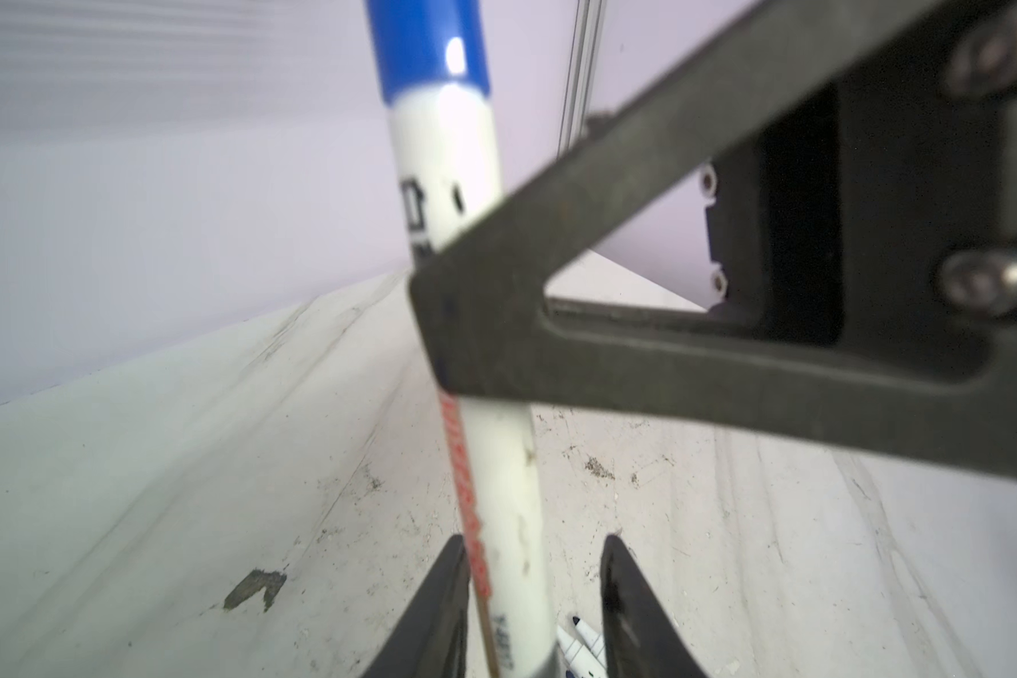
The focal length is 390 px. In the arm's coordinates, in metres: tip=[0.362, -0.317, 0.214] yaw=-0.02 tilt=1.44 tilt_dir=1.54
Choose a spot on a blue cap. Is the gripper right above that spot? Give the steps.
Blue cap: at (429, 41)
Going straight down, the gripper lands at: (536, 561)
Offset right in the picture: about -0.021 m
Offset up in the picture: about 0.005 m
Picture right, in the arm's axes = (cos(yaw), sin(yaw)) = (cos(-0.02), sin(-0.02)) = (1.000, -0.020)
Picture up, in the arm's axes = (-sin(yaw), cos(yaw)) = (0.020, 1.000)
Move = offset right * picture right + offset up * picture up = -0.021 * (1.000, -0.020) + 0.005 * (0.020, 1.000) = (-0.021, 0.005) m
Goal = tip + move = (0.362, -0.317) + (-0.021, 0.005) = (0.341, -0.312) m
Distance to move = sqrt((-0.021)^2 + 0.005^2) = 0.022 m
Lined up (within 0.02 m)? 0.022 >= 0.02, so no
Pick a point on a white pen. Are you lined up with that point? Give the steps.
White pen: at (592, 639)
Going straight down, the gripper lands at: (536, 561)
Offset right in the picture: about 0.053 m
Offset up in the picture: about 0.050 m, after correcting for the viewing angle (in raw pixels, the point is below the landing spot)
Picture right, in the arm's axes = (cos(yaw), sin(yaw)) = (cos(-0.02), sin(-0.02)) = (1.000, -0.020)
Picture up, in the arm's axes = (-sin(yaw), cos(yaw)) = (0.020, 1.000)
Move = offset right * picture right + offset up * picture up = 0.053 * (1.000, -0.020) + 0.050 * (0.020, 1.000) = (0.054, 0.049) m
Goal = tip + move = (0.362, -0.317) + (0.054, 0.049) = (0.416, -0.268) m
Distance to move = sqrt(0.054^2 + 0.049^2) = 0.073 m
Lined up (within 0.02 m)? 0.073 >= 0.02, so no
